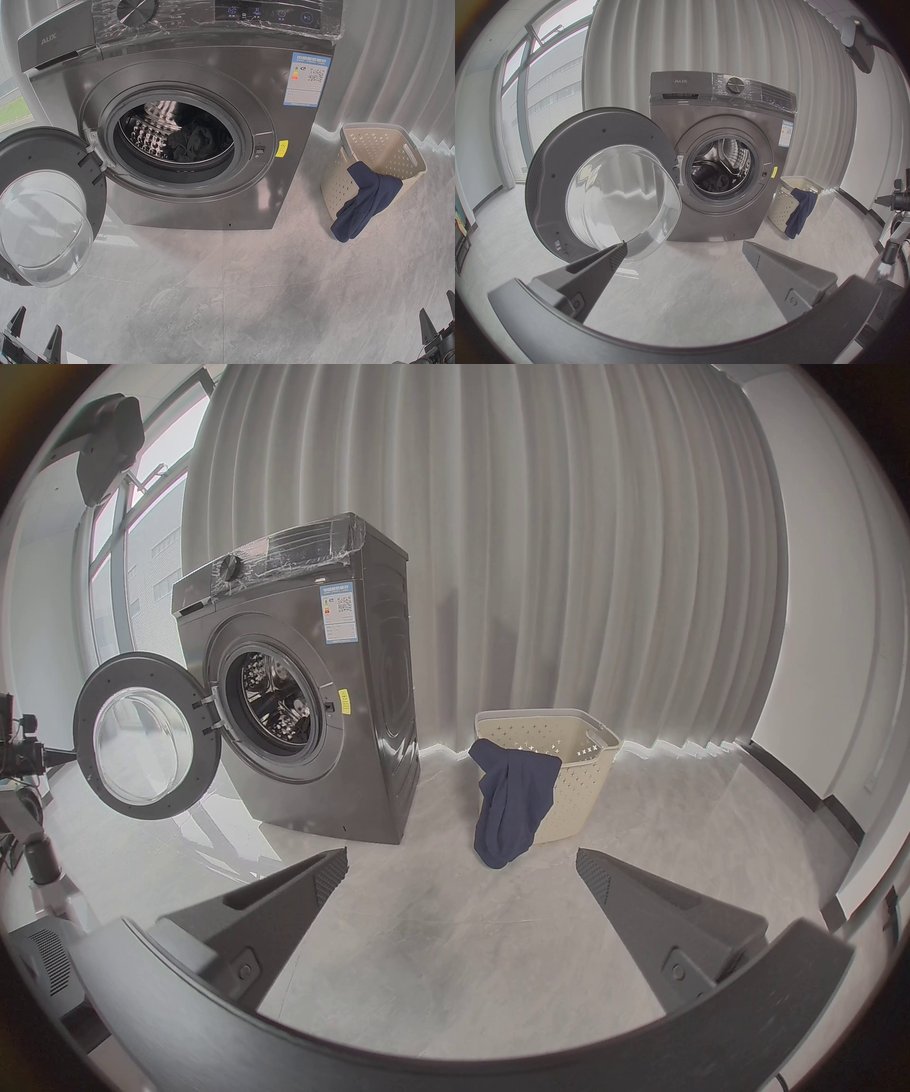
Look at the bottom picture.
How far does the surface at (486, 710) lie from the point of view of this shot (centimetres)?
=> Approximately 115.0 cm.
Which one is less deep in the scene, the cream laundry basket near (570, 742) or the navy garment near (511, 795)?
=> The navy garment.
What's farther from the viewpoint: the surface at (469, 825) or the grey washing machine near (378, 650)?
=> The surface at (469, 825).
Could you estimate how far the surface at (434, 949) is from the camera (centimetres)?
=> Approximately 44.4 cm.
